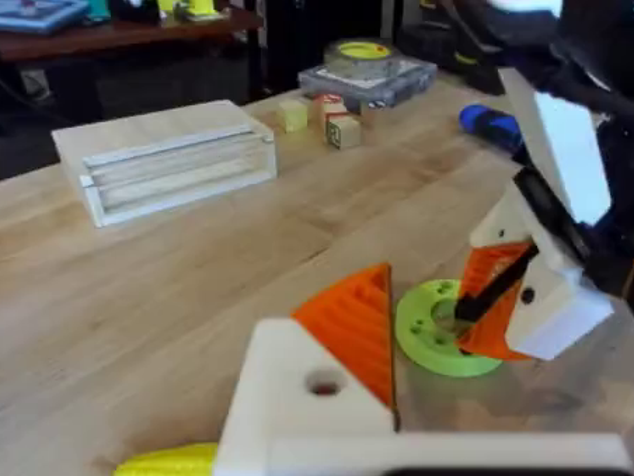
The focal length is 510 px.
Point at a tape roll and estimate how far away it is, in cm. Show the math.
Pixel: (361, 59)
Edges: (326, 59), (397, 59)
Size in the image = 397 - 326 = 71 px
Actual size: about 10.6 cm
Distance = focal length * actual size / size in the image = 510 * 10.6 / 71 = 76.1 cm
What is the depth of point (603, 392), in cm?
36.1
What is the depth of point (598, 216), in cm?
25.8
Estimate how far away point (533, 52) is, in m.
0.162
